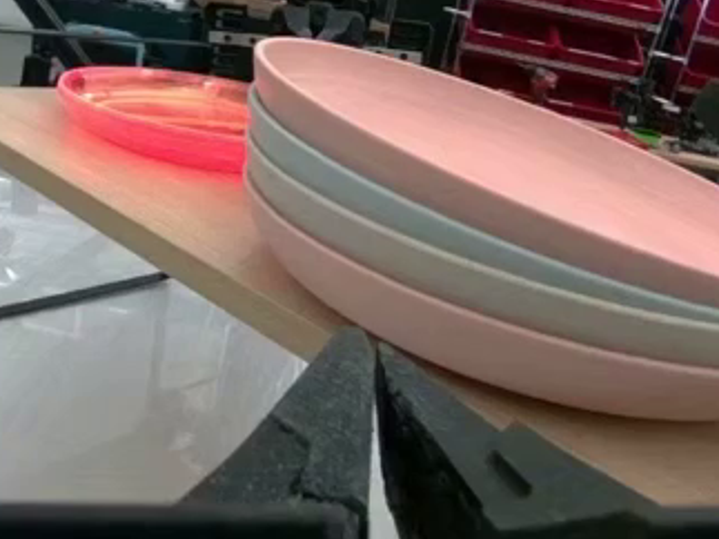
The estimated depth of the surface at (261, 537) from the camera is 4 centimetres.
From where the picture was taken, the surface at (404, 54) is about 58 centimetres away.
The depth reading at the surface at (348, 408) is 8 centimetres.
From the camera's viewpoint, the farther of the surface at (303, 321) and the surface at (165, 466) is the surface at (165, 466).
